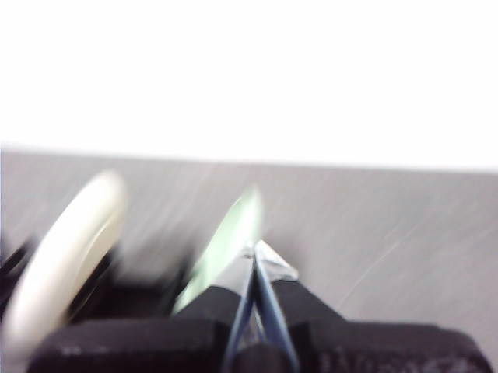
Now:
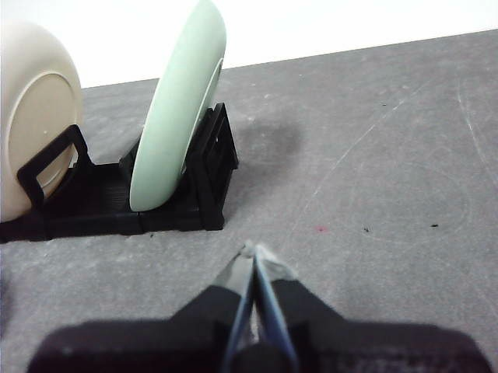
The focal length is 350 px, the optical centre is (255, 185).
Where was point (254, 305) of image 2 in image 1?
on the gripper
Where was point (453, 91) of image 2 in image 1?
[439, 243]
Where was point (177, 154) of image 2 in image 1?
hidden
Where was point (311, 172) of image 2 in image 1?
hidden
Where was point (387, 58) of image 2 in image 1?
[388, 183]
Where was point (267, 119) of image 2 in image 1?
[278, 236]
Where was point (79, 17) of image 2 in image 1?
[118, 92]
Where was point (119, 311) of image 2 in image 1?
out of view
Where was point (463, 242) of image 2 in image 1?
out of view
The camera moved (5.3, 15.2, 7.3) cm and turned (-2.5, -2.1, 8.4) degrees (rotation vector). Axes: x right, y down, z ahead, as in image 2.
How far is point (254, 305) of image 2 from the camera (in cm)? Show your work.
Match in image 1: it moves with the camera, so can't triangulate
Depth by eye ≈ 12.2 cm
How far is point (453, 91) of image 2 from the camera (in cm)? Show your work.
Match in image 1: (439, 243)
Lens distortion: small
Without the rotation = (439, 243) rotated by (2.5, 2.1, -8.4) degrees = (460, 200)
Parallax in y = 200 − 91 = 109 px
Pixels from centre = 200 − 185 = 15 px
Depth = (focal length × move down − pixels from centre × move ahead) / parallax = (350 × 15.2 − 15 × 7.3) / 109 = (5320 − 109.5) / 109 = 5210.5 / 109 = 47.8 cm
